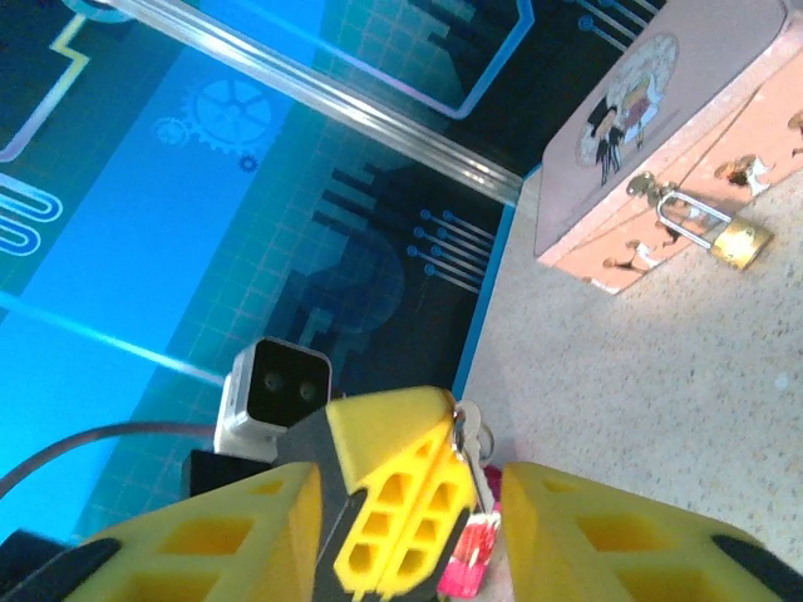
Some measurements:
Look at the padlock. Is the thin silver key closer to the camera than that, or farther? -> Closer
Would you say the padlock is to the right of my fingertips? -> Yep
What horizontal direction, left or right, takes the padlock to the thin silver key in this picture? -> Left
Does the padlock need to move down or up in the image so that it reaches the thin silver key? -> Down
